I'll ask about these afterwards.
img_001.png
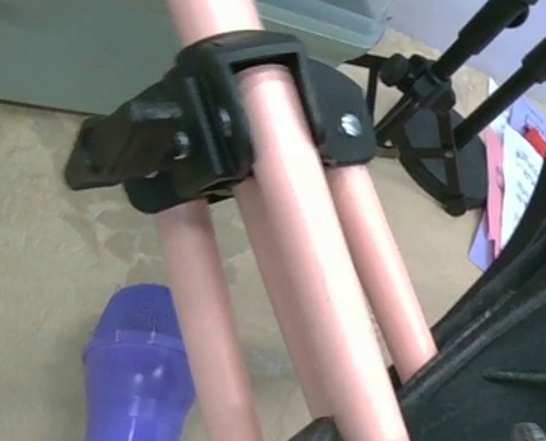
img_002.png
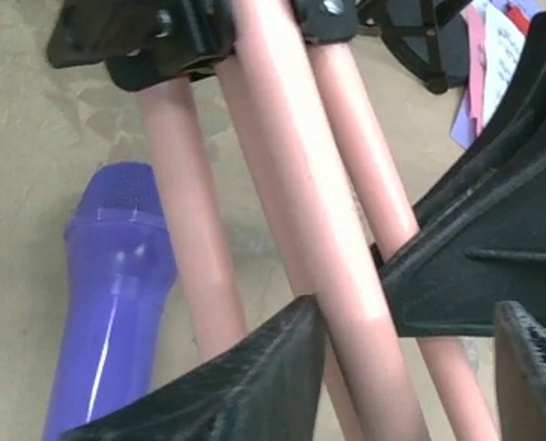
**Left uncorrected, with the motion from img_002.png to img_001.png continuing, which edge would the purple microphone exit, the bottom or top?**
bottom

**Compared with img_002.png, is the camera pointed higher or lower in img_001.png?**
higher

